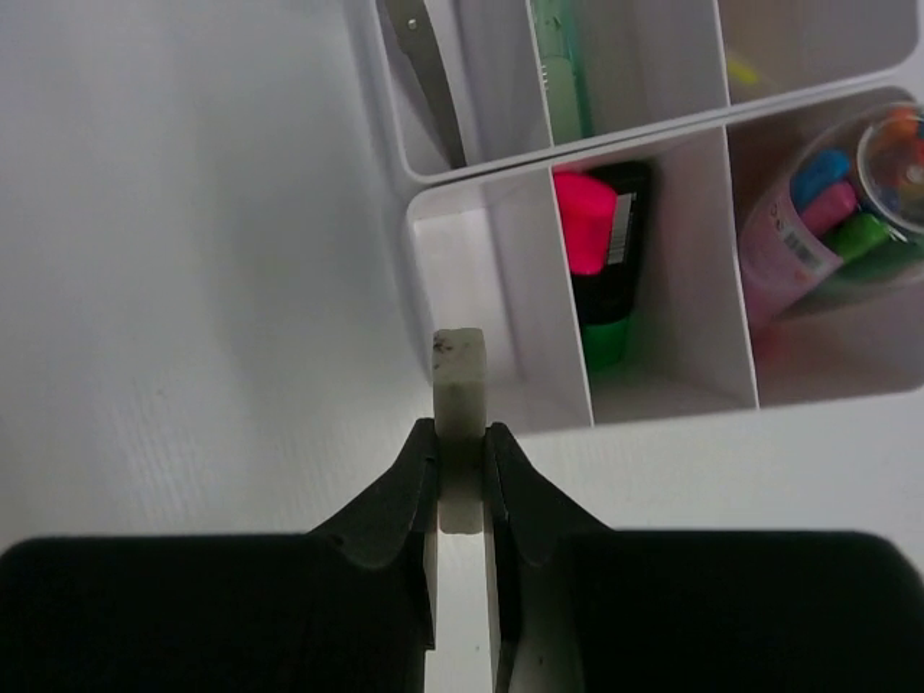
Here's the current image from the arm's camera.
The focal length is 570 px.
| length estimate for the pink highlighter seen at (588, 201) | 4 centimetres |
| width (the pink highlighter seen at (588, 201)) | 2 centimetres |
